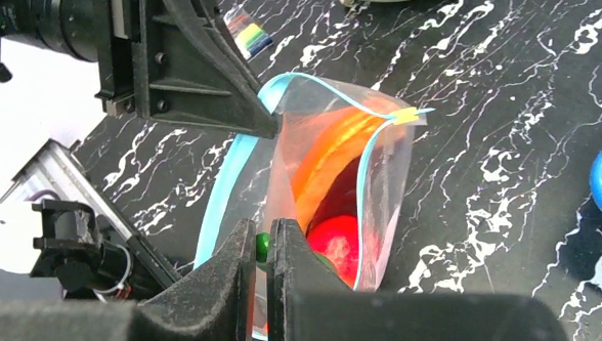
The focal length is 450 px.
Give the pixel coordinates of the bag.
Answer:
(389, 166)

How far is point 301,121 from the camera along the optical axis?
30.3cm

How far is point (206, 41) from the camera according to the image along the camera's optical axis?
0.25 metres

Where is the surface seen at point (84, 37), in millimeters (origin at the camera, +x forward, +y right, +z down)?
(256, -127, -78)

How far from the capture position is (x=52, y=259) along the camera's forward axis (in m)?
0.47

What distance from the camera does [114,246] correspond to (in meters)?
0.57

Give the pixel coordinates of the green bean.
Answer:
[262, 246]

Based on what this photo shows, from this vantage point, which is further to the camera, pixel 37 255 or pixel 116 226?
pixel 116 226

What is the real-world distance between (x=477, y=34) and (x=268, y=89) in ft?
1.35

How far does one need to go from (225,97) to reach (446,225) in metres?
0.31

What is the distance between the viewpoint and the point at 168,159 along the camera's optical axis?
65.9 cm

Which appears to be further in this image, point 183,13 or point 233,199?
point 233,199

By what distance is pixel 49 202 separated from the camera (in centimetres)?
48.4

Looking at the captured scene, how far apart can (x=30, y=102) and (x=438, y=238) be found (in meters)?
0.66

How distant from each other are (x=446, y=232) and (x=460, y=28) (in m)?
0.28

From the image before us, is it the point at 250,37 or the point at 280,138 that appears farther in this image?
the point at 250,37

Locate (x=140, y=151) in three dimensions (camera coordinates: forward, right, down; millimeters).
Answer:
(687, -251, -30)

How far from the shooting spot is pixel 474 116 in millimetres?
525

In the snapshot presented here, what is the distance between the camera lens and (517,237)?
1.473 ft
